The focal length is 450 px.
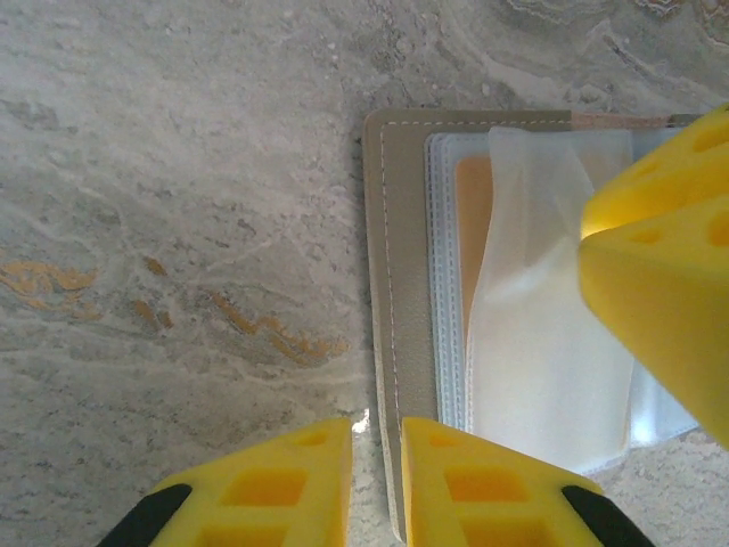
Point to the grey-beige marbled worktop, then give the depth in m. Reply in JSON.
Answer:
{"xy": [170, 171], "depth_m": 0.088}

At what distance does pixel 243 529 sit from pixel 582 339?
3.97 inches

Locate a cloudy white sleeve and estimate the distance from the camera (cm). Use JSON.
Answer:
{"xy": [547, 343], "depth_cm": 12.0}

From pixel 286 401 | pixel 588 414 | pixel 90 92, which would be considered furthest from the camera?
pixel 588 414

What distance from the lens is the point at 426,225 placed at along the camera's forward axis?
0.109 meters

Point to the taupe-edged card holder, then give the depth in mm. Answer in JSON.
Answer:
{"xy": [404, 284], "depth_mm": 110}

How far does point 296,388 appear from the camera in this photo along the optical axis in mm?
103

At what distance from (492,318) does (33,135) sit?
10.4cm

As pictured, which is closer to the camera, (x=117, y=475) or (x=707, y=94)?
(x=117, y=475)

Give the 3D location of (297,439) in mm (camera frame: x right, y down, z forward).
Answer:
(-13, 29, 79)

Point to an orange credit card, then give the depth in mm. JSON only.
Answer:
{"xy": [472, 215], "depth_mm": 110}

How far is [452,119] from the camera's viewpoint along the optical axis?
4.34 inches

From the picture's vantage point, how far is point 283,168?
9.6 centimetres

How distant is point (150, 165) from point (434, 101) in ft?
0.215

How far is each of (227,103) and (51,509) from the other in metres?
0.087

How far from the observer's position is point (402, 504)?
0.115 meters

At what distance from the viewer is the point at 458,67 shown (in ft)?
0.360

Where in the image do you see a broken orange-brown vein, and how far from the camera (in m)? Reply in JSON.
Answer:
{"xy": [253, 328], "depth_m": 0.097}

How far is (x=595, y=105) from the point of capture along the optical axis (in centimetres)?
12.8

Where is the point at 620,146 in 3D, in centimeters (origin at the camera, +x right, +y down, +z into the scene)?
(6.9, -3.5, 12.3)

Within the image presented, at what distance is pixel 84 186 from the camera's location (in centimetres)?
8.3

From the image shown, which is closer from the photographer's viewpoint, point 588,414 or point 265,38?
point 265,38
